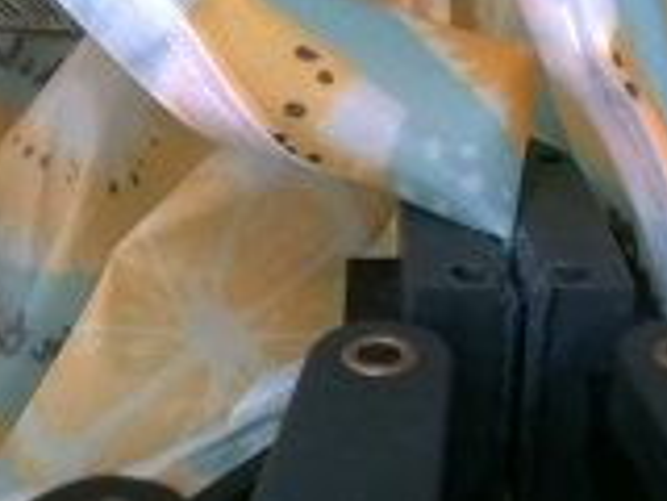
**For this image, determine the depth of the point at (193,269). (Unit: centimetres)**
10.8 cm

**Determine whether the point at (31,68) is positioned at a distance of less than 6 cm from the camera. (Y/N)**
N

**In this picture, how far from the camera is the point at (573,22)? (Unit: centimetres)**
8.3 cm

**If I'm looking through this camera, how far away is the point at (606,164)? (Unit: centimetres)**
8.7 cm

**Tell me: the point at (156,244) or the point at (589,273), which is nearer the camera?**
The point at (589,273)

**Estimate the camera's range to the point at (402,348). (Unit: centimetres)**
7.5 cm

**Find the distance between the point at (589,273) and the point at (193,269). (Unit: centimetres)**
4.9 cm

